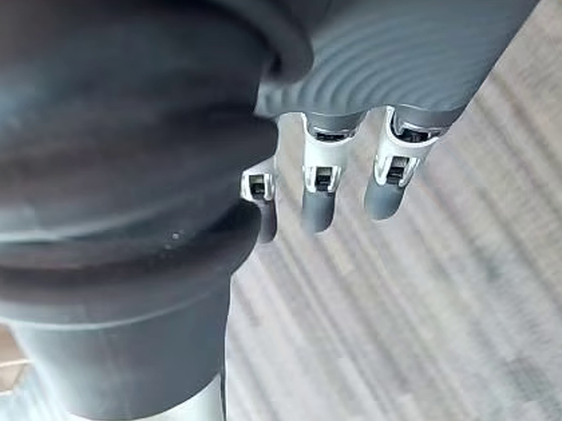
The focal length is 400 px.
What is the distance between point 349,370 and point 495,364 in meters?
0.23

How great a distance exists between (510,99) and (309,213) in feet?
1.45

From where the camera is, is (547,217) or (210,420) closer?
(210,420)

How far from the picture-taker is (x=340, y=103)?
0.10 meters

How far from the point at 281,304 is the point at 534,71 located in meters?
0.50

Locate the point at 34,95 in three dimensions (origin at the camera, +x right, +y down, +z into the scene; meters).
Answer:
(-0.024, -0.011, 0.041)

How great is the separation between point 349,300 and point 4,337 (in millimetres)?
893

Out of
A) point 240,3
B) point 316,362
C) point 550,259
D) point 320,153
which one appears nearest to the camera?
point 240,3

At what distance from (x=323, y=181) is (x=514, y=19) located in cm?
10.0

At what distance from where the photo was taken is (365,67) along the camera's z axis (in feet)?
0.27

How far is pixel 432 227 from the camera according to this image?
0.57m

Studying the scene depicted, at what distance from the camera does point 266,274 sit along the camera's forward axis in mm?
735

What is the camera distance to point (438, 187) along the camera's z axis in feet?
1.86

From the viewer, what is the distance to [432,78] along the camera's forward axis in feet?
0.30

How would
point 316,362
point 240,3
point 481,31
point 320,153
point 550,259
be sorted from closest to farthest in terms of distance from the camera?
point 240,3 < point 481,31 < point 320,153 < point 550,259 < point 316,362

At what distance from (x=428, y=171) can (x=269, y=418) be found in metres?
0.54

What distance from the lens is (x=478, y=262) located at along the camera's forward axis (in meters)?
0.54

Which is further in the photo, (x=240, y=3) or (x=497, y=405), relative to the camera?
(x=497, y=405)

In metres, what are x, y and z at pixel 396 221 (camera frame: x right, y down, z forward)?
(0.172, 0.017, 0.602)

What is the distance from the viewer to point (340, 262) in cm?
65.7

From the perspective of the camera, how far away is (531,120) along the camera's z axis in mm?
507

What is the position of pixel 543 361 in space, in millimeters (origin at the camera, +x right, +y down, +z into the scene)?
(341, 196, 501)

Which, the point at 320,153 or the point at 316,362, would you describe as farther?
the point at 316,362
